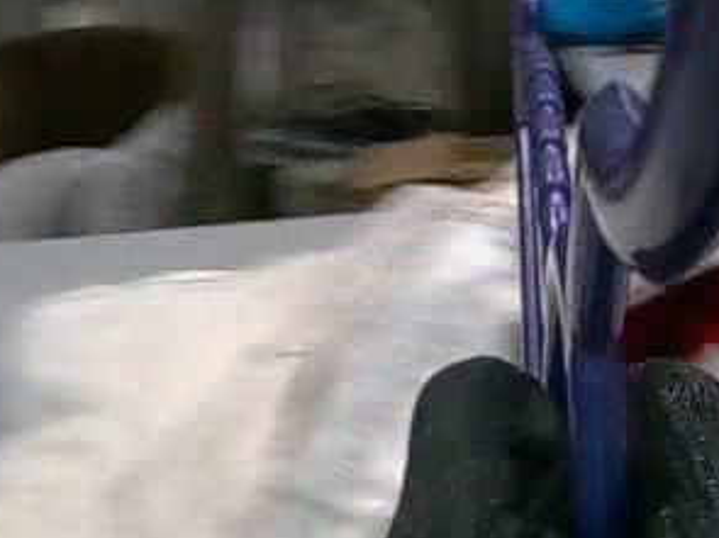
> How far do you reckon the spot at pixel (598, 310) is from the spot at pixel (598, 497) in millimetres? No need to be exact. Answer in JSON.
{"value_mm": 15}
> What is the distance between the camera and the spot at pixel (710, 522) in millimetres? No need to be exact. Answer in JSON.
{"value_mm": 64}
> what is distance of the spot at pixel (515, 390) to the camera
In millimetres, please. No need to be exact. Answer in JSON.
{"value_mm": 83}
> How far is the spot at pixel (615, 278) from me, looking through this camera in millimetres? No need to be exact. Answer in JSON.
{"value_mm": 74}
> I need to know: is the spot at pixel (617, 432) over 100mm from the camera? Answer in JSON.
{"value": false}
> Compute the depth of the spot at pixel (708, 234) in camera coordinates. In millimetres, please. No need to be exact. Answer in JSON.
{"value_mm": 59}
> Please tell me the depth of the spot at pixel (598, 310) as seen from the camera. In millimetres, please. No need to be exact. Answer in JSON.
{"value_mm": 76}
